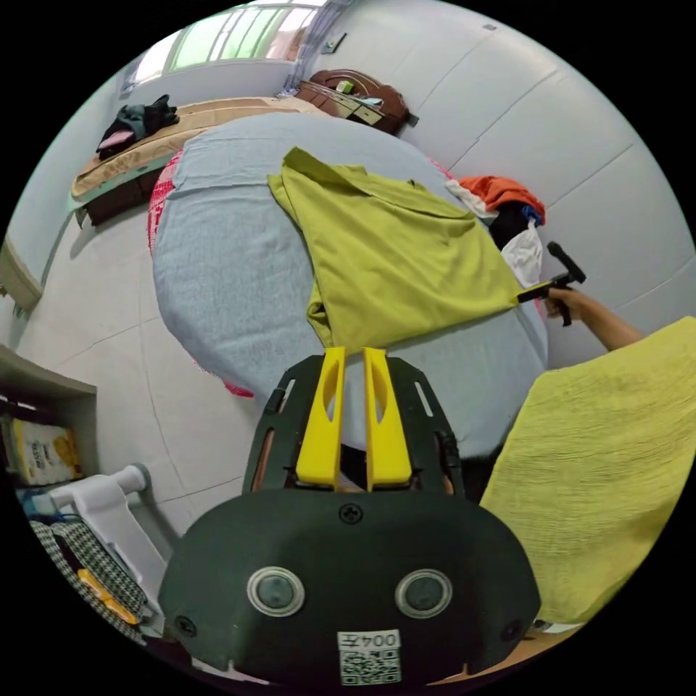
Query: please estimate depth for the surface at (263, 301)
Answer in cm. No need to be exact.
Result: 24 cm
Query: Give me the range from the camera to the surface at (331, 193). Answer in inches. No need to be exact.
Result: 14 in
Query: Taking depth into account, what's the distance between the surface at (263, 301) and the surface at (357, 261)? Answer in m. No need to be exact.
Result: 0.17 m
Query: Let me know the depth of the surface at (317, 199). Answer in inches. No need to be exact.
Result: 12 in
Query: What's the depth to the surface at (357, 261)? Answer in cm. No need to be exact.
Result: 31 cm
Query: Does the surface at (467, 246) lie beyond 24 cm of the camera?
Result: yep
